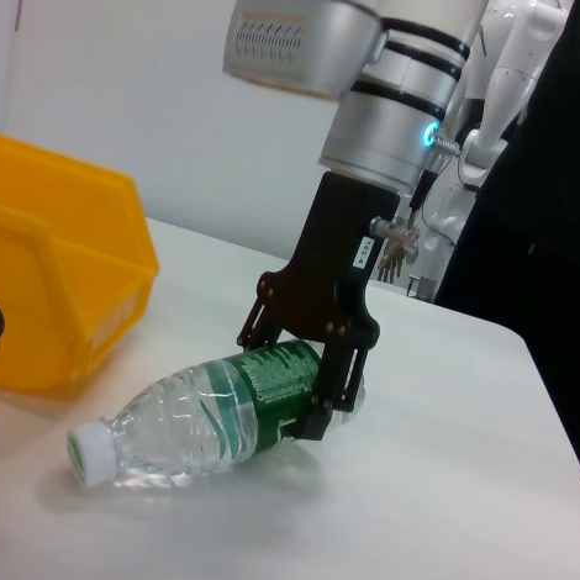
Compute the real length of the bottle.
I'd guess 14.1 cm.
What's the minimum gripper opening that fits around the white cap?
It measures about 2.2 cm.
Find the true width of the bottle.
5.8 cm or so.
